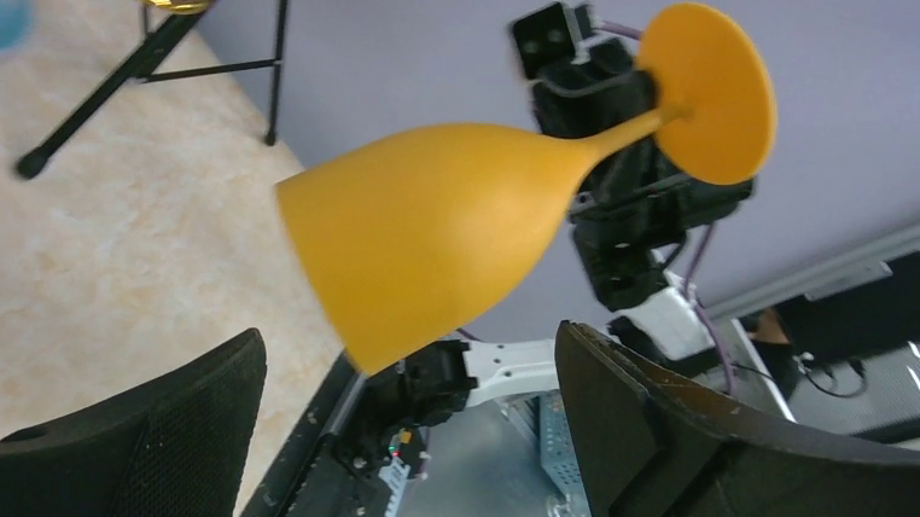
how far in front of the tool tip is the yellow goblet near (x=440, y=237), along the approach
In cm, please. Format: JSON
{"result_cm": 2.9}
